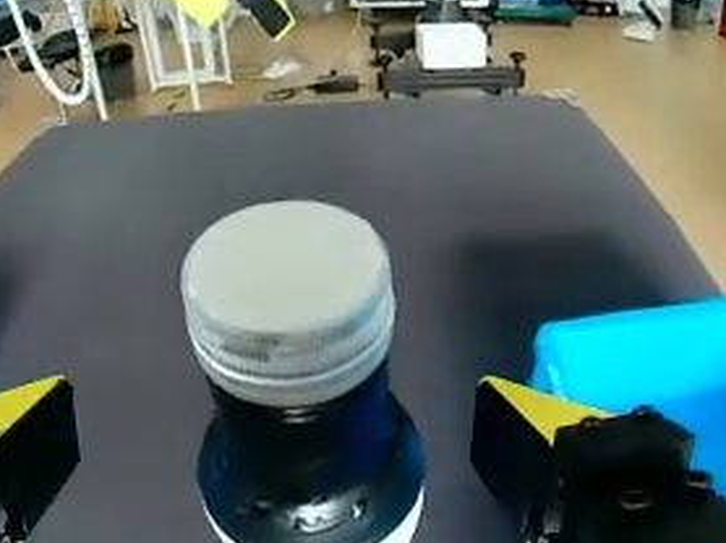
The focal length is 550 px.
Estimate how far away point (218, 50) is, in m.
3.006
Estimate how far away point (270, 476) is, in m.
0.112
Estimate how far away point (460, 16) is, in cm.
241.1
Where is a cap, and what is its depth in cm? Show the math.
Location: (285, 278)
Opposite edges: (184, 304), (393, 304)
Apparent size = 393 − 184 = 209 px
Physical size ≈ 3.8 cm
Depth = focal length × physical size / apparent size = 550 × 3.8 / 209 = 10.0 cm
